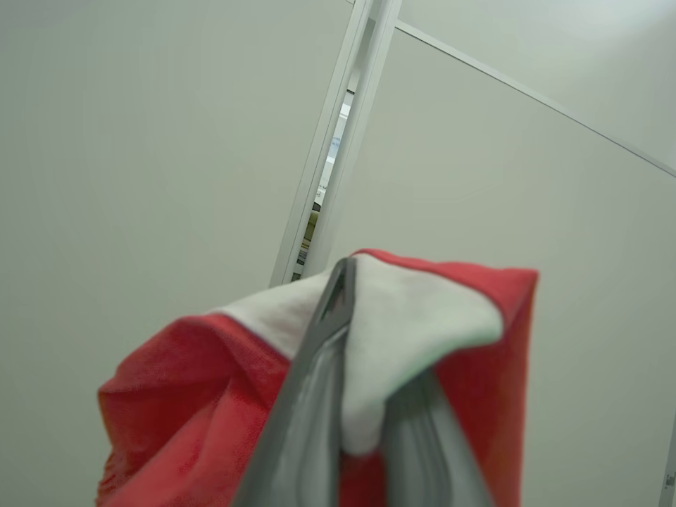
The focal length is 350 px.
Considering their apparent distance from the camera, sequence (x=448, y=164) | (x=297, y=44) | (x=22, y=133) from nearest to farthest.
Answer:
(x=22, y=133), (x=297, y=44), (x=448, y=164)

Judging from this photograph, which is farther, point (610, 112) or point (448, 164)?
point (610, 112)

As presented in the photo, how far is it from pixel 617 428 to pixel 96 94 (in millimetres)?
1233

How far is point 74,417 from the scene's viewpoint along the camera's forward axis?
473 millimetres

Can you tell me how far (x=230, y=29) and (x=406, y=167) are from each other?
0.36 meters

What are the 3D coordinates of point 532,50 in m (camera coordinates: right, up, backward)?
(0.421, 0.442, -0.704)

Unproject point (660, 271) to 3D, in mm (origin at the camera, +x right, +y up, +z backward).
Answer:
(832, -47, -808)

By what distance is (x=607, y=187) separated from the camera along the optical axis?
75.9 centimetres

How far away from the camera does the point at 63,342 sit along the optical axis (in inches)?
18.59

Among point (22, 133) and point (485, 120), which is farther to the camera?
point (485, 120)

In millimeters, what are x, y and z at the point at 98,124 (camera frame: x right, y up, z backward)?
(-328, 177, -488)

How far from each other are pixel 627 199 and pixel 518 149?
0.36 metres

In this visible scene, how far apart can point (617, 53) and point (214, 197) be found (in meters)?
1.01

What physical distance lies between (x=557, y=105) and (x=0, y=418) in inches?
43.27

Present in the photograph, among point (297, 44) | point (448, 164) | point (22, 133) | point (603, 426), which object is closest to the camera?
point (22, 133)

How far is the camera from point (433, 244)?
2.072ft

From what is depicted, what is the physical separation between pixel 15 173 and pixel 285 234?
1.168 ft

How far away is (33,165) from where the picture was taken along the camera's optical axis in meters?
0.47

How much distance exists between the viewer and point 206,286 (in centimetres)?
52.7

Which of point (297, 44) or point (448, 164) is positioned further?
point (448, 164)

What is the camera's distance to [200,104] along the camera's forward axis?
52.7 cm

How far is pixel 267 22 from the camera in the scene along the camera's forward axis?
556mm

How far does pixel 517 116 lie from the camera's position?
0.69 meters
